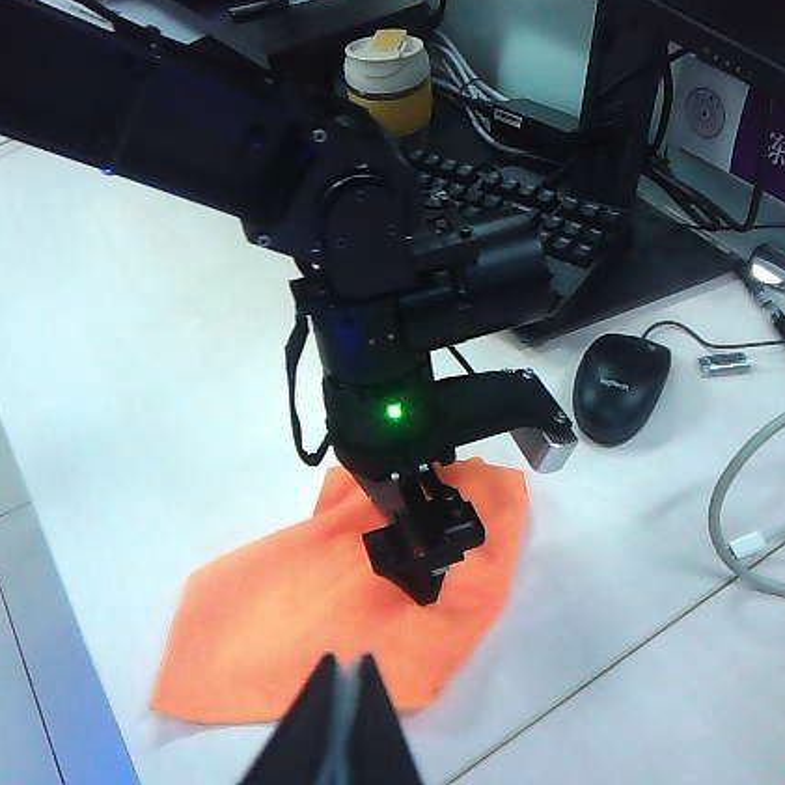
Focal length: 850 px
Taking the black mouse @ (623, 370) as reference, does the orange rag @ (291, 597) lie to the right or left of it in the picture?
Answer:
left
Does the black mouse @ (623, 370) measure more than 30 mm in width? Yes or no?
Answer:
Yes
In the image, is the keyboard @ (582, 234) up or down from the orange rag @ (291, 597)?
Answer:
up
